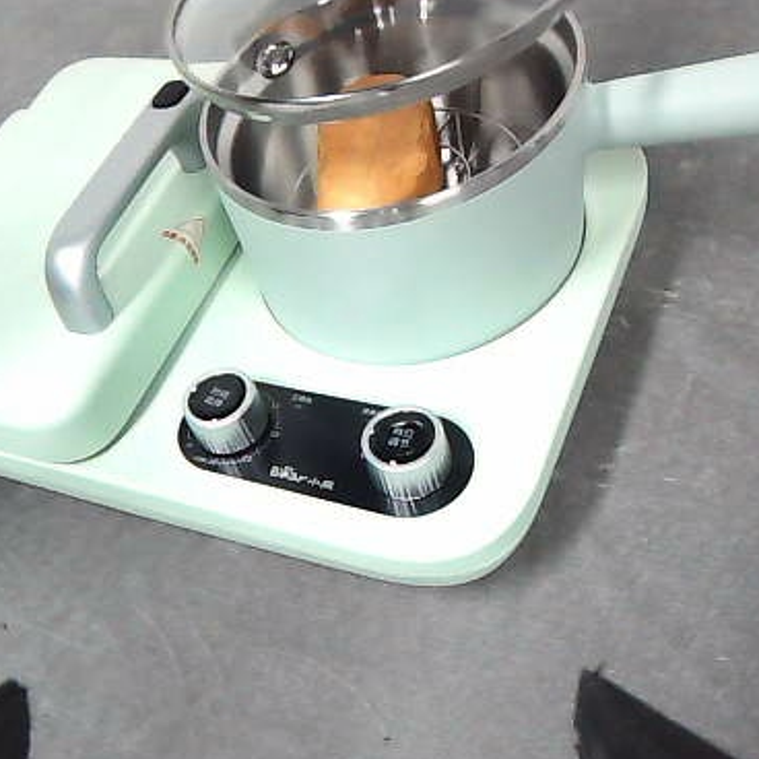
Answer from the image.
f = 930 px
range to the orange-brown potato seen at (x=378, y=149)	36 cm
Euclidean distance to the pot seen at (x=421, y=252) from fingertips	26 cm
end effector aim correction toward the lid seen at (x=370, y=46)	right 3 cm / up 10 cm
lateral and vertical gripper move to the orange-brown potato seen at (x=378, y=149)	right 3 cm / up 6 cm
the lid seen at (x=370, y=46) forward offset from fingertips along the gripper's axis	35 cm
